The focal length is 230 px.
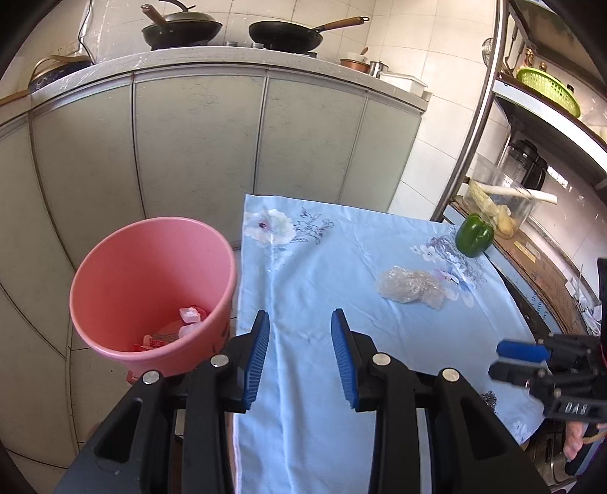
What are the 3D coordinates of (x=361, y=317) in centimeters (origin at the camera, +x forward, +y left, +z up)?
(25.5, -6.8, -6.8)

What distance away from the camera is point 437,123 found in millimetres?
818

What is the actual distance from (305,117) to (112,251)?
694mm

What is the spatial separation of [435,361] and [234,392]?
0.816 feet

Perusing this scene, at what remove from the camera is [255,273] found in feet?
0.873

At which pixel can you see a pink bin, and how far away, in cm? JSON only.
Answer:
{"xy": [151, 293], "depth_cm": 34.3}

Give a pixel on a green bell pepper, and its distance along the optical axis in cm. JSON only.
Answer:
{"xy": [474, 236], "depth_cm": 37.2}

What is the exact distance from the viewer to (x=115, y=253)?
0.264 m

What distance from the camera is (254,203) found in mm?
373

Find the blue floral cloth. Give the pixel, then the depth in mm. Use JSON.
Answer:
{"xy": [342, 296], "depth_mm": 274}

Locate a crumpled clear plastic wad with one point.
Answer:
(410, 287)

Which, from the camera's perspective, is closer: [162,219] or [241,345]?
[241,345]

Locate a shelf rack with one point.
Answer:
[549,113]

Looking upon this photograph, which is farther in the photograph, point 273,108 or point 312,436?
point 273,108

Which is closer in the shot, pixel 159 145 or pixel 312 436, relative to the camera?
pixel 312 436

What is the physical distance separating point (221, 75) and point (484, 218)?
0.823 m

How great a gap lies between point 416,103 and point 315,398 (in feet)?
3.740

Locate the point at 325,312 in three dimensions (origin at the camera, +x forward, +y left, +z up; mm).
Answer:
(251, -26, -60)

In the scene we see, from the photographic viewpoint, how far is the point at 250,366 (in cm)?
7.8

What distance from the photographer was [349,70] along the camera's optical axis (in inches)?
23.54

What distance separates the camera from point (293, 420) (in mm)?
156

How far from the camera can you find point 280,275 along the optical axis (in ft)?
0.905
